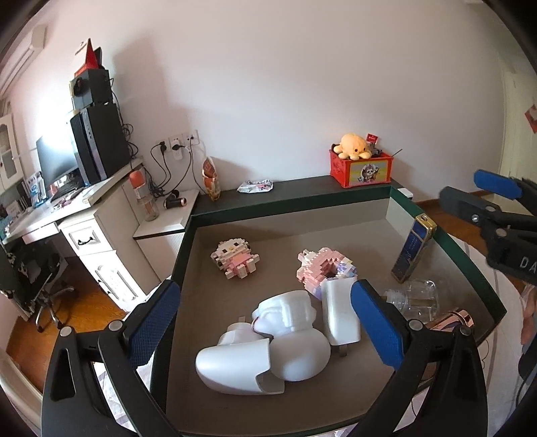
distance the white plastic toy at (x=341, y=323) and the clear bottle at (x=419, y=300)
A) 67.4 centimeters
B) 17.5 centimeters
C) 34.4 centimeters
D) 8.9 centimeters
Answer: D) 8.9 centimeters
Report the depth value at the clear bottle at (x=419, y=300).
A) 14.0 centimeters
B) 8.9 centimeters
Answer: A) 14.0 centimeters
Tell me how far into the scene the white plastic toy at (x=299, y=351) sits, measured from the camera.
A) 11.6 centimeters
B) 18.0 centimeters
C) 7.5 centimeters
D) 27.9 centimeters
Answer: A) 11.6 centimeters
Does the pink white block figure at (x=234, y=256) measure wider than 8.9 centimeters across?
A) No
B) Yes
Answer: A) No
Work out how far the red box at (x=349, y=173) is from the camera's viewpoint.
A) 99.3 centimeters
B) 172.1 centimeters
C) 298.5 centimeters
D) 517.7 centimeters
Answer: A) 99.3 centimeters
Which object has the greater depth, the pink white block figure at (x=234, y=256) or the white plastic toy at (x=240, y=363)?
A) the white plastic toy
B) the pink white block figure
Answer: B) the pink white block figure
